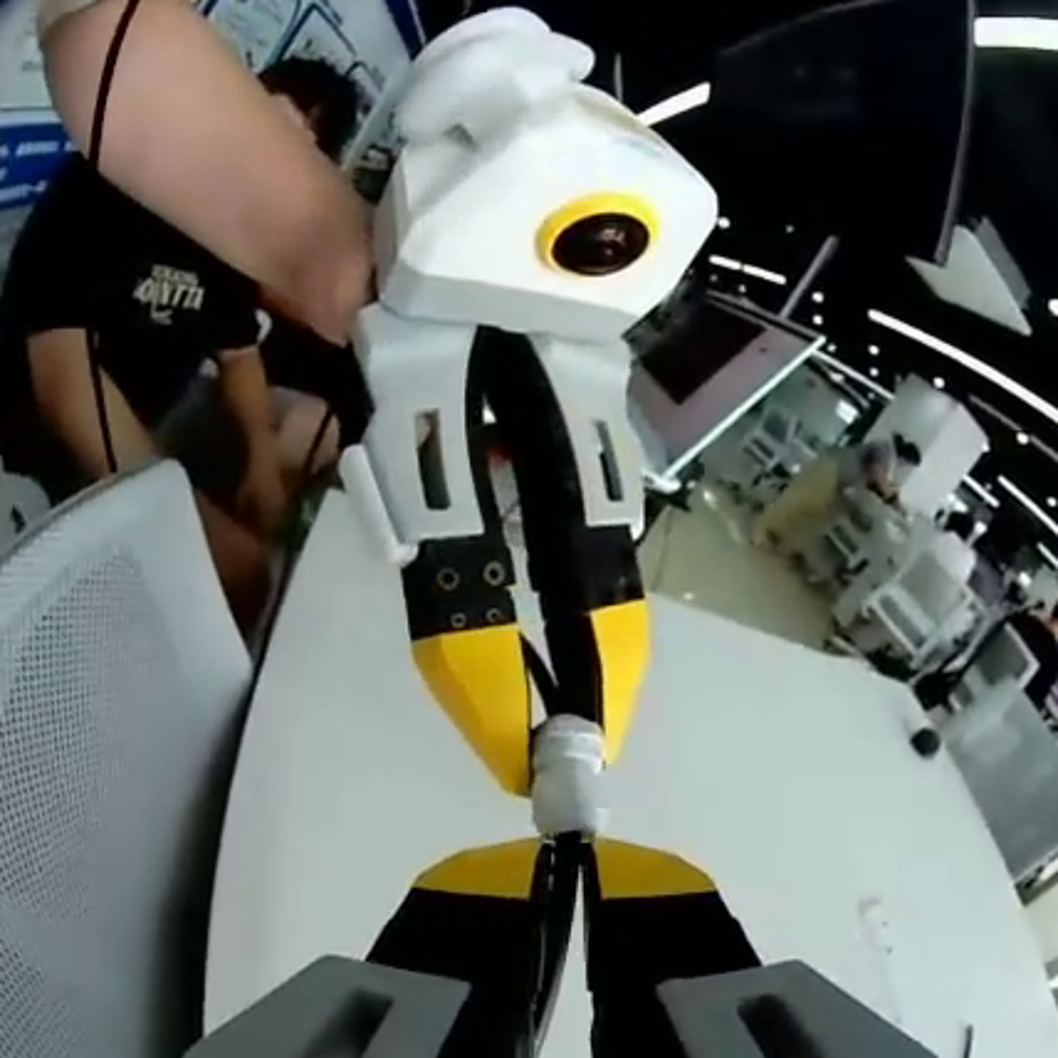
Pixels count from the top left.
Could you tell me whether the gland at (572, 777) would fit into a gap 4 centimetres wide?
Yes

Checking: how far is the gland at (572, 777) from my camera right now? (Unit: centimeters) Tell me briefly.
It's roughly 12 centimetres from the lens.

